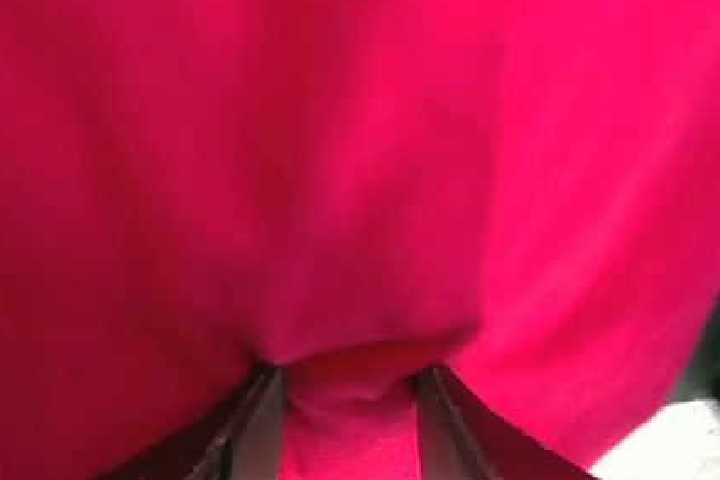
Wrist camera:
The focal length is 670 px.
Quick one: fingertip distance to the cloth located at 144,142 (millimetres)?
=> approx. 68 mm
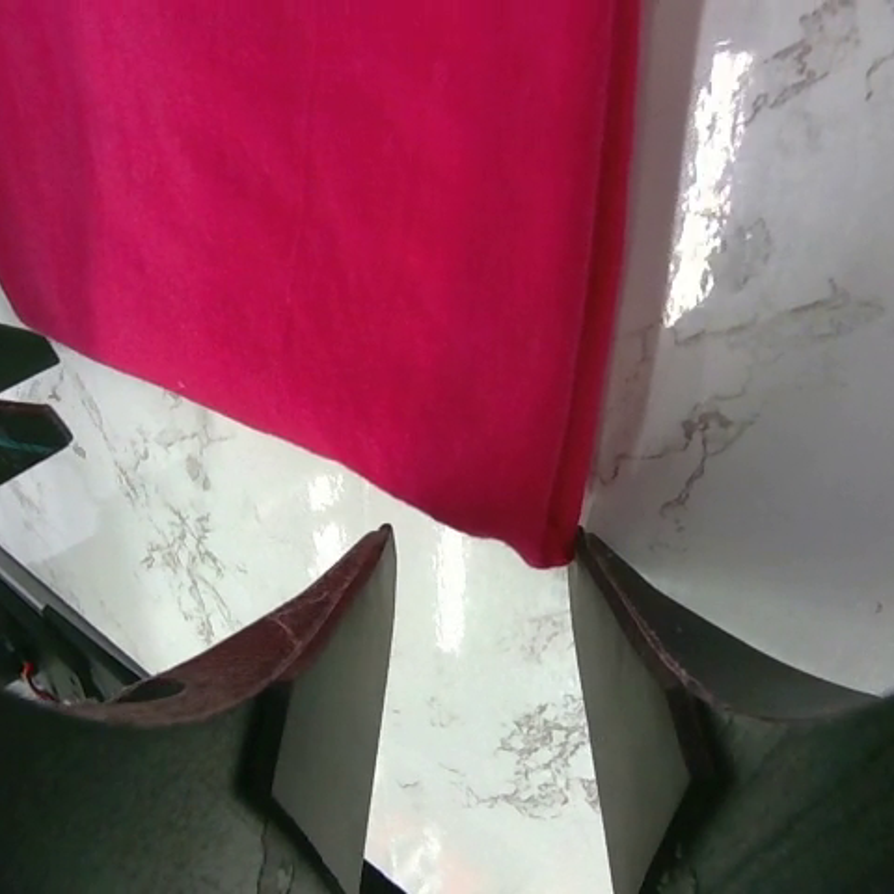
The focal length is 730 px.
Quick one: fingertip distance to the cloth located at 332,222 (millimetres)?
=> approx. 71 mm
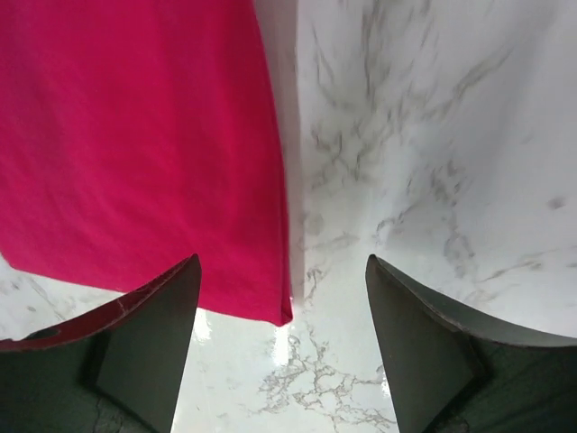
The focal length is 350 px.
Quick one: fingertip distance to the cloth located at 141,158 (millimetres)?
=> approx. 85 mm
